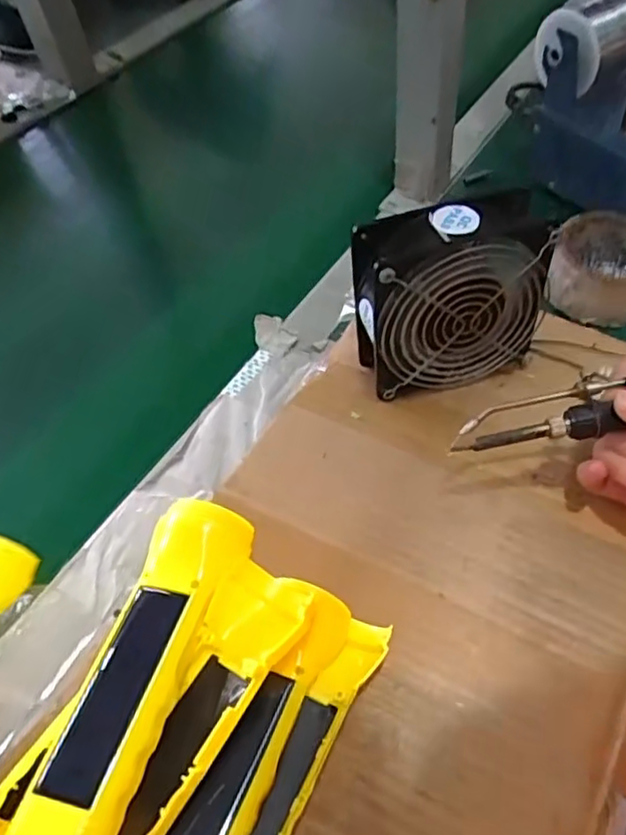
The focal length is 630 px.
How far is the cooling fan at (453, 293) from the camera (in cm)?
41.8
